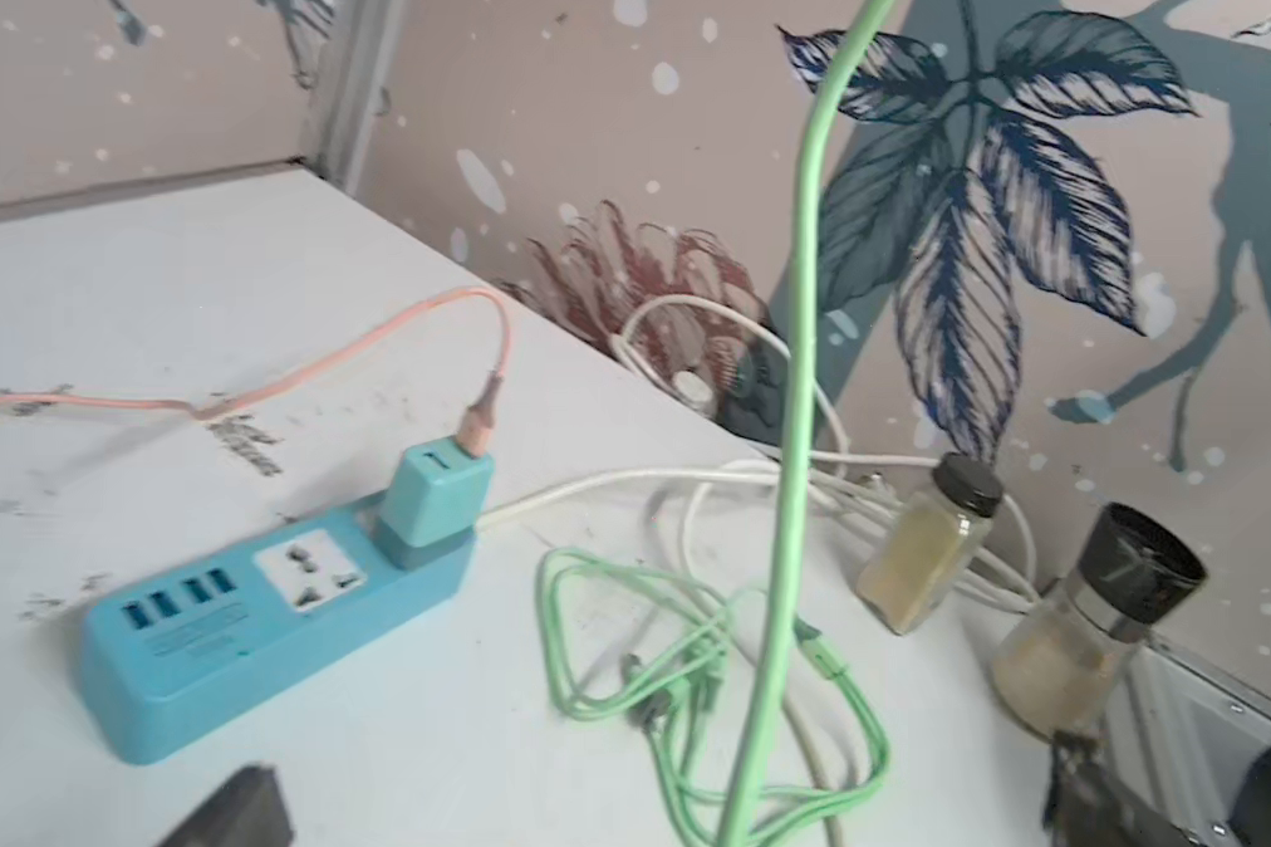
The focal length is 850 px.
> will need to grip the blue power strip, how wide is it
5.8 centimeters
